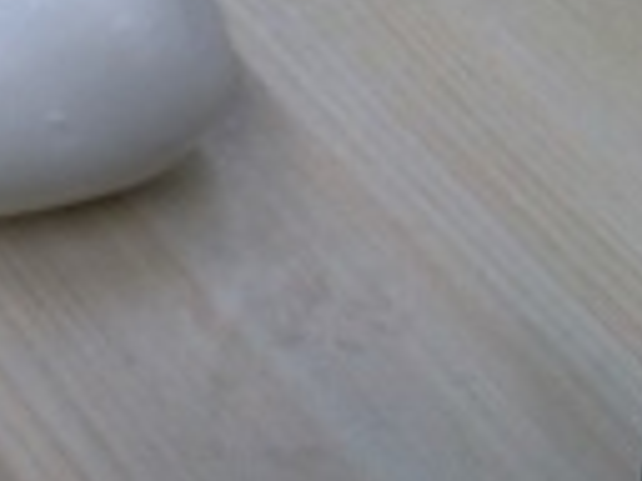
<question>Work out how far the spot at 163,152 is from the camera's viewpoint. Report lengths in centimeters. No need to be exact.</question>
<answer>13</answer>
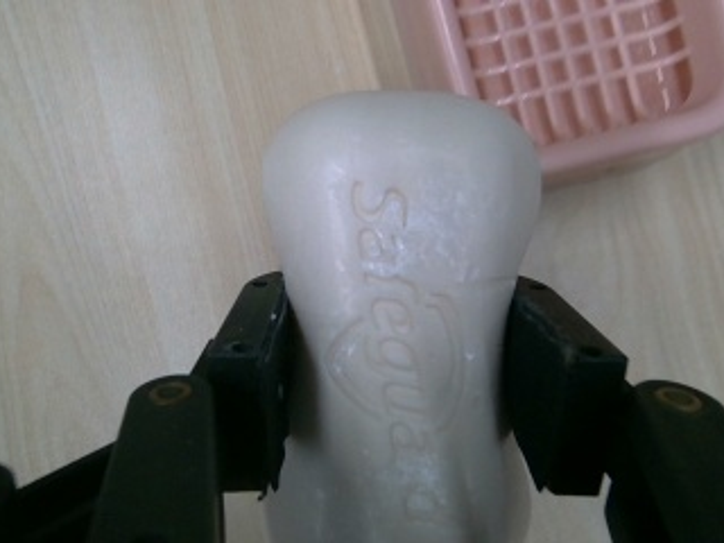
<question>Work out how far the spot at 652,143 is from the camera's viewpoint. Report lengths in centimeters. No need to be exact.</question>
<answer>14</answer>
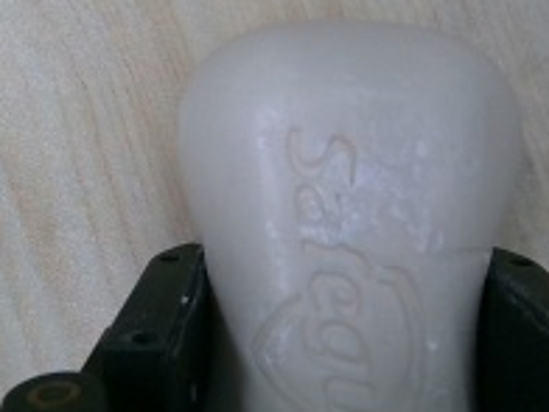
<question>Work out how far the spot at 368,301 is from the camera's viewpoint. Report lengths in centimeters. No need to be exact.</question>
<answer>7</answer>
